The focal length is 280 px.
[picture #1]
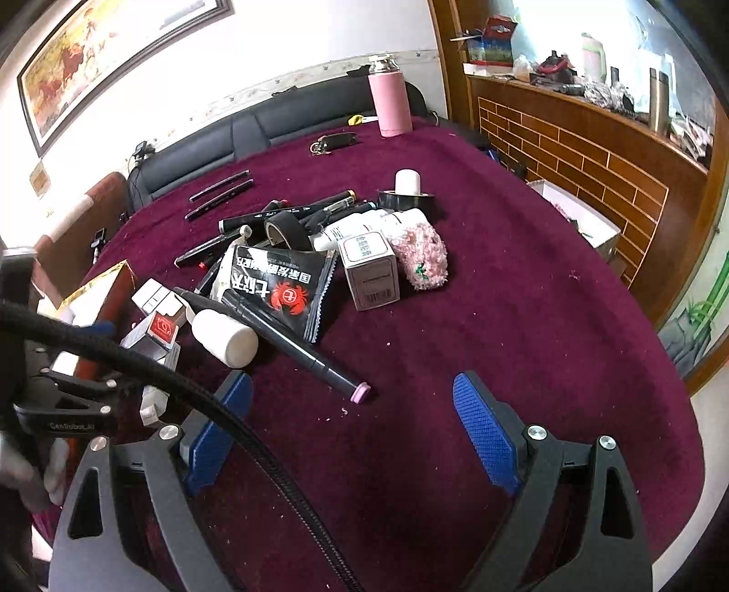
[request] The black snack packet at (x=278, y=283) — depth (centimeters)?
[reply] 20.8
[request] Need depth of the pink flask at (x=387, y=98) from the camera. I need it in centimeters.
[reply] 43.4
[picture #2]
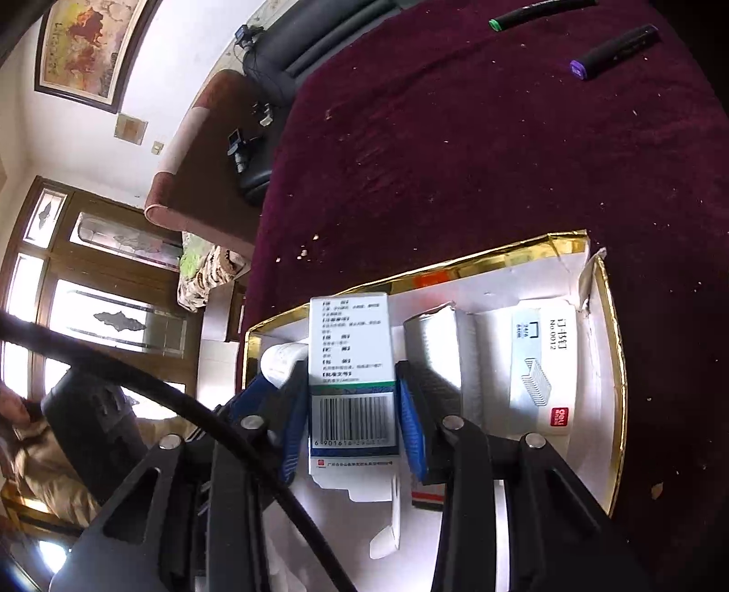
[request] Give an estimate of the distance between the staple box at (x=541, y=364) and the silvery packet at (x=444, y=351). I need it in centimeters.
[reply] 4.3
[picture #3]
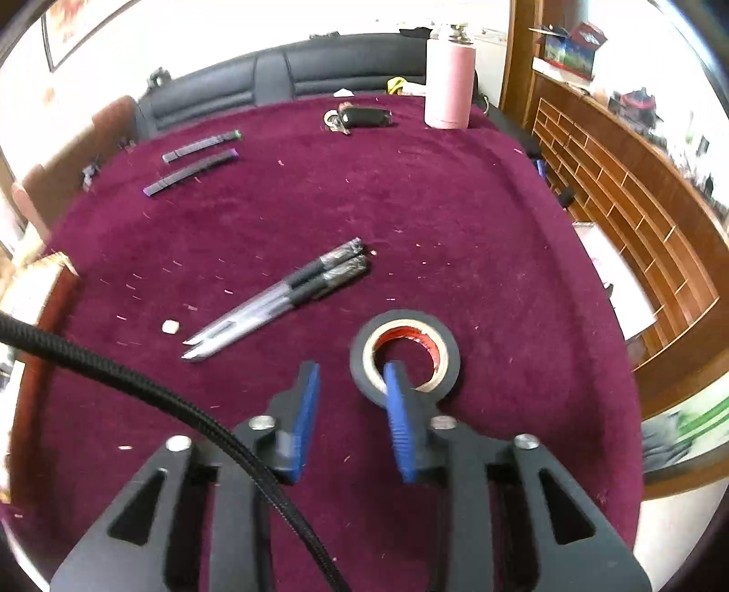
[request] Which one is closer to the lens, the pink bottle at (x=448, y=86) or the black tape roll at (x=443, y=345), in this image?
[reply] black tape roll
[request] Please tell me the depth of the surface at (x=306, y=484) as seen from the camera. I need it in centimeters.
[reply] 12.7
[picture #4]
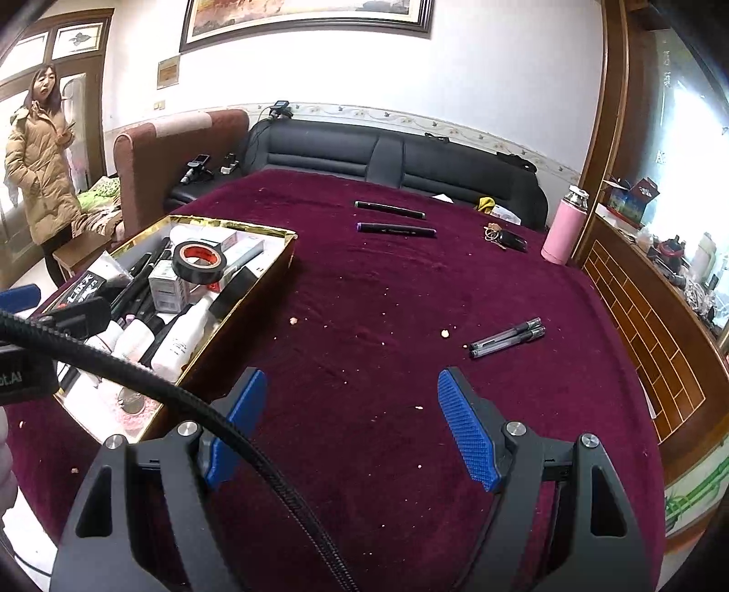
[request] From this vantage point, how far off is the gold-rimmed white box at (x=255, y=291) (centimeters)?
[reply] 26.4
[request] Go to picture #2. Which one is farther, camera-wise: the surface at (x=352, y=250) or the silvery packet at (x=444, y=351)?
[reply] surface at (x=352, y=250)
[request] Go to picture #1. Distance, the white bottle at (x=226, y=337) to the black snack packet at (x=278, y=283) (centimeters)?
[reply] 5.7
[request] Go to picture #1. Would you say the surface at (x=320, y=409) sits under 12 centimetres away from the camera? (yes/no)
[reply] No
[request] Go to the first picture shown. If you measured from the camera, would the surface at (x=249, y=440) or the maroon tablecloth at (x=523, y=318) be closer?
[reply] surface at (x=249, y=440)
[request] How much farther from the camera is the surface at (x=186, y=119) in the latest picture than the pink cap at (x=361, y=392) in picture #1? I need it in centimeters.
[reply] 90.6
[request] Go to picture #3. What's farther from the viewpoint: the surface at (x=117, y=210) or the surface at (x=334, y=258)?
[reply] surface at (x=117, y=210)
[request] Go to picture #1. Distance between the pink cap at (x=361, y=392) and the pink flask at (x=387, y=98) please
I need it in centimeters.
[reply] 52.3
